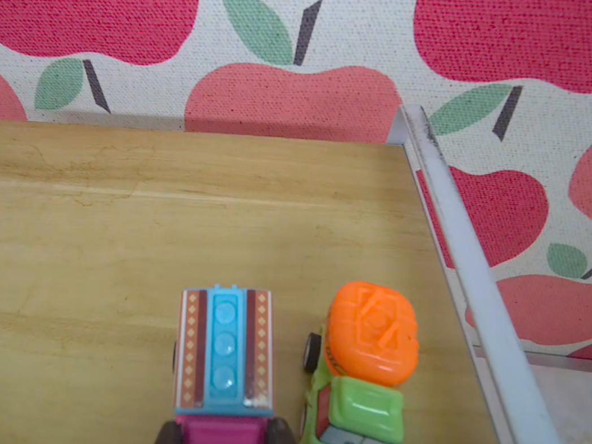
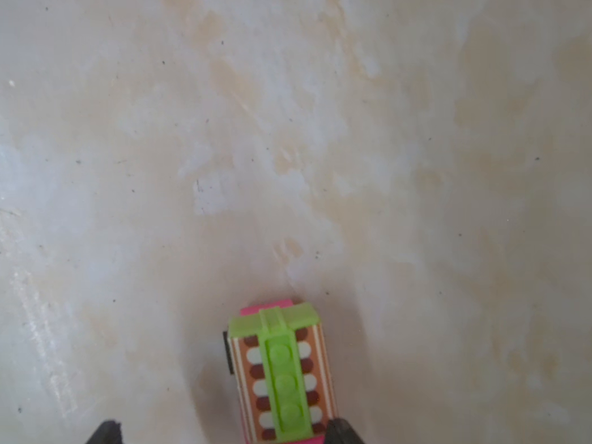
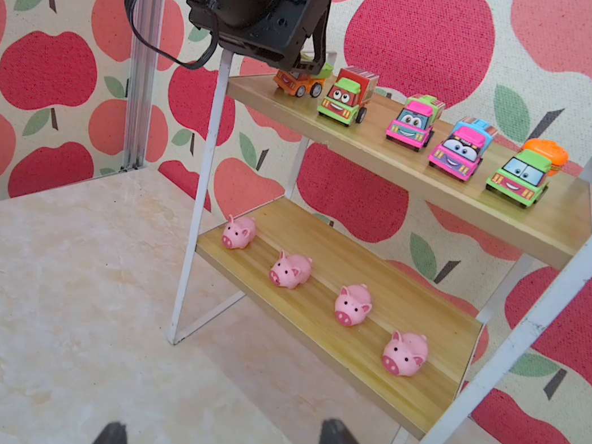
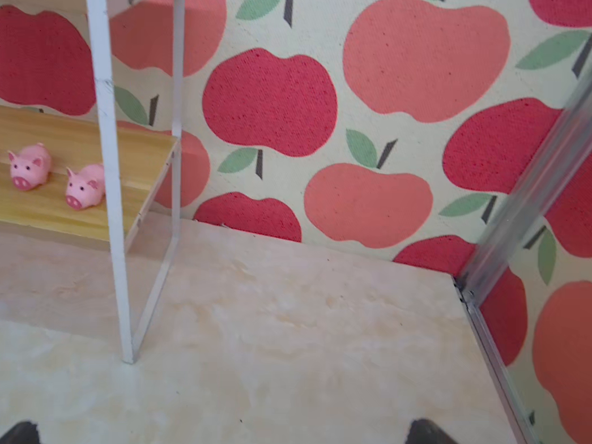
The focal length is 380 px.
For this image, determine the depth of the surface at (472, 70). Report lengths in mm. 514 mm
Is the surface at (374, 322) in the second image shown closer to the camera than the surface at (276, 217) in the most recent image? Yes
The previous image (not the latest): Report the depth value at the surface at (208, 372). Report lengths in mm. 486 mm
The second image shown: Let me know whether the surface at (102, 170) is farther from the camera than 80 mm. Yes
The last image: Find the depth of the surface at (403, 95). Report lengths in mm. 529 mm
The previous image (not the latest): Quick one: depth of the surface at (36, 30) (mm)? 570 mm
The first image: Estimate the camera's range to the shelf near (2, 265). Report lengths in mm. 147 mm
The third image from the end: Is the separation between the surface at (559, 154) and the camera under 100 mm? No
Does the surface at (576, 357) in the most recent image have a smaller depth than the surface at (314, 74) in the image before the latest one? No
